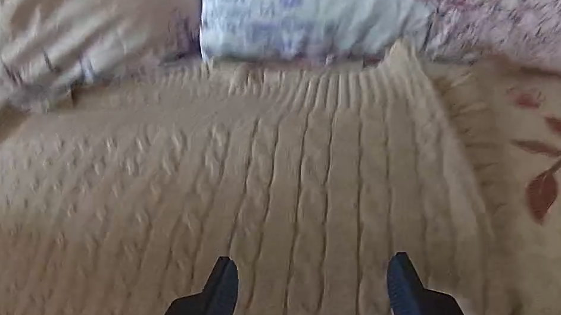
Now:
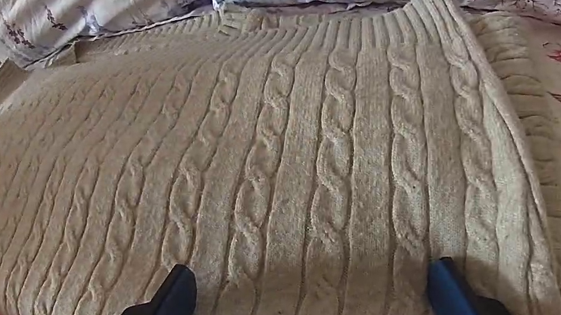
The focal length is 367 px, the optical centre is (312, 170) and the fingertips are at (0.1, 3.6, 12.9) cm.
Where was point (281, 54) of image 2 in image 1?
[266, 114]
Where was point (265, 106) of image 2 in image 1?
[253, 161]
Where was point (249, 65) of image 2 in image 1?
[238, 123]
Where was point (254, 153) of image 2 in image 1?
[246, 203]
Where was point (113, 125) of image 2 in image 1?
[118, 175]
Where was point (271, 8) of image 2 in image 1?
[256, 63]
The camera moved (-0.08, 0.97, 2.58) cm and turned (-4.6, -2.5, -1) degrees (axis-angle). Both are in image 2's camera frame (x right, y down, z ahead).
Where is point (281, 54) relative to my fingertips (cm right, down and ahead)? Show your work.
Same point in image 1: (266, 114)
Lens distortion: too large to triangulate
Depth by eye ≈ 18.4 cm
Right of the camera ≈ -1.6 cm
Down from the camera ≈ -6.0 cm
From the fingertips = (right, down, depth) - fingertips = (-1.6, -6.0, 18.4) - (0.1, 3.6, 12.9) = (-1.7, -9.6, 5.5) cm
Is that point where the fingertips would close? no
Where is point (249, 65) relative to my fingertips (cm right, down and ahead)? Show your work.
Same point in image 1: (238, 123)
Lens distortion: too large to triangulate
Depth by eye ≈ 18.2 cm
Right of the camera ≈ -3.2 cm
Down from the camera ≈ -5.5 cm
From the fingertips = (right, down, depth) - fingertips = (-3.2, -5.5, 18.2) - (0.1, 3.6, 12.9) = (-3.3, -9.1, 5.3) cm
Is that point where the fingertips would close? no
